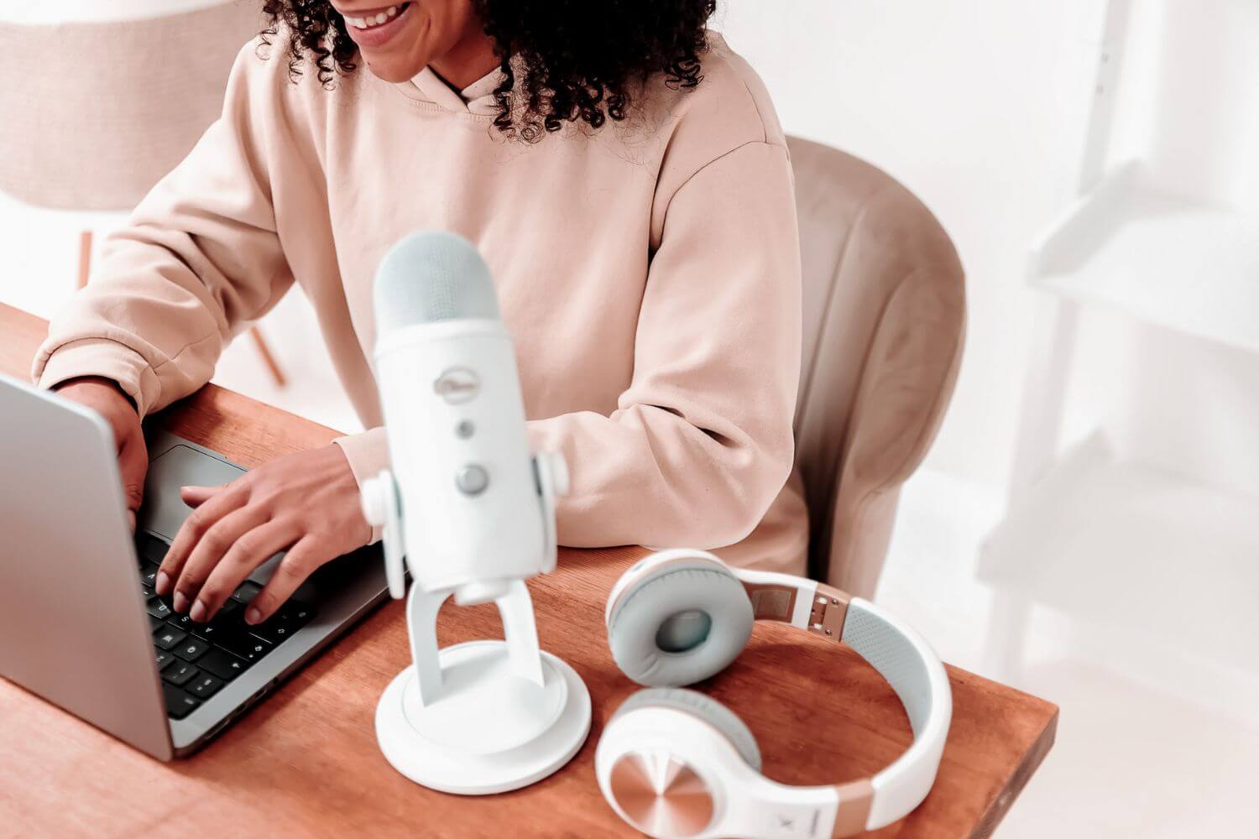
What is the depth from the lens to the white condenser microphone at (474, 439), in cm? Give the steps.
Opposite edges: (456, 234), (437, 591)
Actual size across the view ≈ 17.1 cm
Size in pixels = √((456 - 437)² + (591 - 234)²) = 358 px
Focal length ≈ 1240 px
Distance from the camera = focal length · actual size / size in pixels = 1240 · 17.1 / 358 = 59.2 cm
